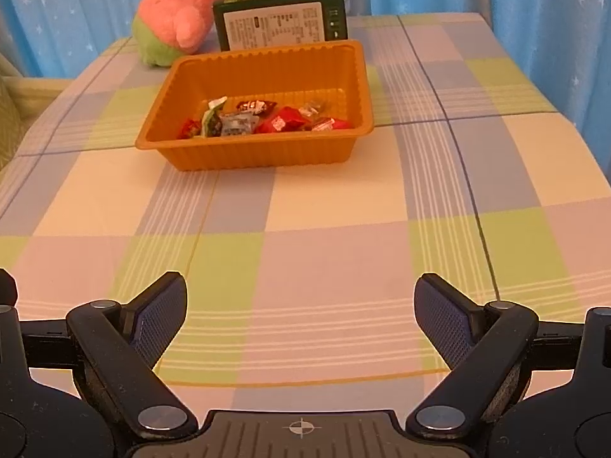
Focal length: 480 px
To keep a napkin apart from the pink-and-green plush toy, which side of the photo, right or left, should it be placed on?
right
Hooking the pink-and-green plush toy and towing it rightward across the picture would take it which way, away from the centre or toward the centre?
toward the centre
